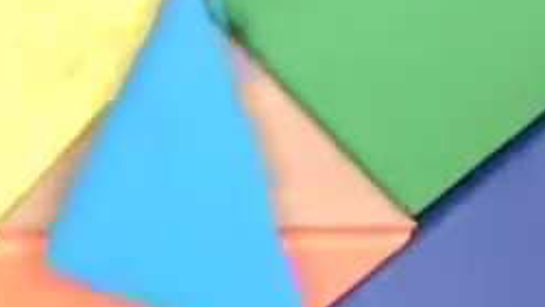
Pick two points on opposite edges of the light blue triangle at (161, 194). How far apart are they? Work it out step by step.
Actual span ≈ 2.6 cm
Edge pixels: (48, 225), (267, 167)
Apparent span = √((267 - 48)² + (225 - 167)²) = 227 px
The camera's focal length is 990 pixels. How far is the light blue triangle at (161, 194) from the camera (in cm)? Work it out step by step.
Depth = focal length · actual span / apparent span = 990 · 2.6 / 227 = 11.3 cm
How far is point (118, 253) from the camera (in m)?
0.113
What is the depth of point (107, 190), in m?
0.109
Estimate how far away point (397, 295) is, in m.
0.121
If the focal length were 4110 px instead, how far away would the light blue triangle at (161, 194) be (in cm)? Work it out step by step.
Depth = focal length · actual span / apparent span = 4110 · 2.6 / 227 = 47.1 cm
